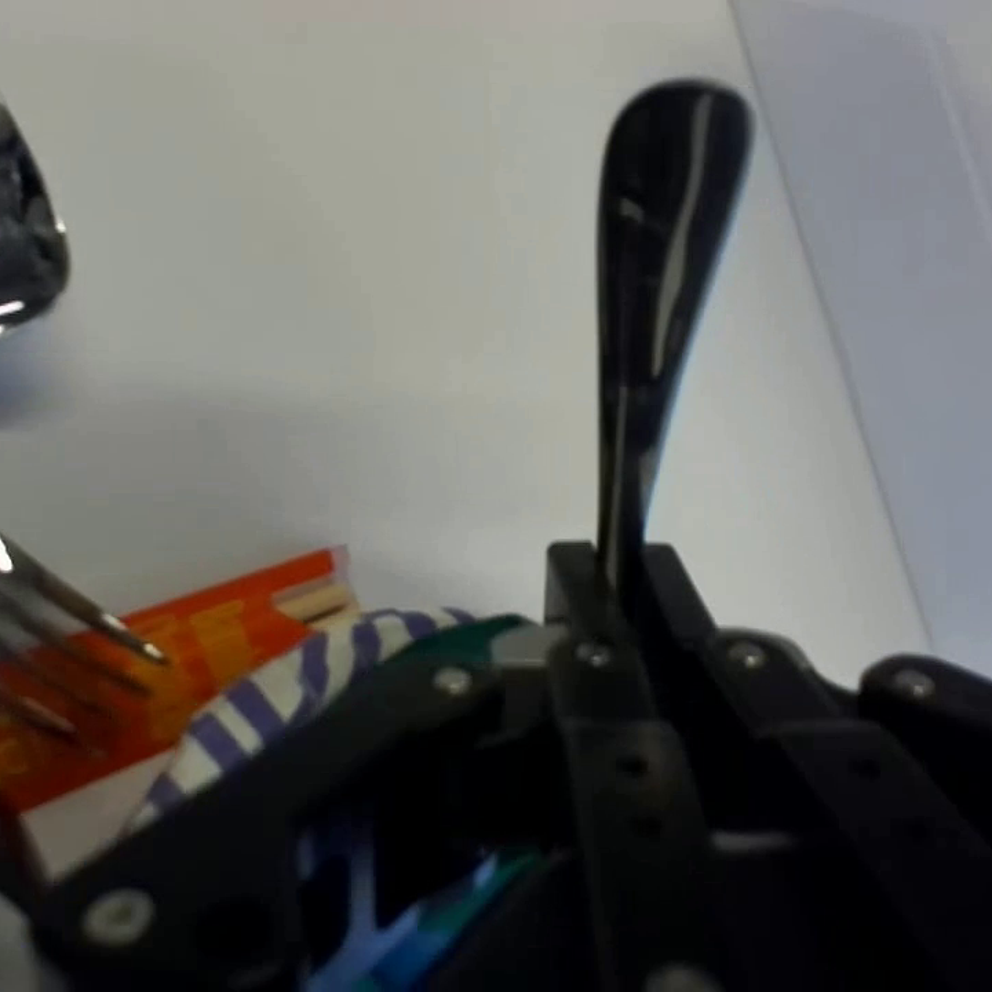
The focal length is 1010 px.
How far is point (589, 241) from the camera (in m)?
0.294
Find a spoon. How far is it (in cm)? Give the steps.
Position in the image: (668, 233)
Opposite edges: (599, 545), (692, 80)
Span in pixels = √((692 - 599)² + (545 - 80)²) = 474 px
Actual span ≈ 6.8 cm
Depth = focal length × actual span / span in pixels = 1010 × 6.8 / 474 = 14.5 cm
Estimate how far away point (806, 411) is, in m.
0.336
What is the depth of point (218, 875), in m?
0.089
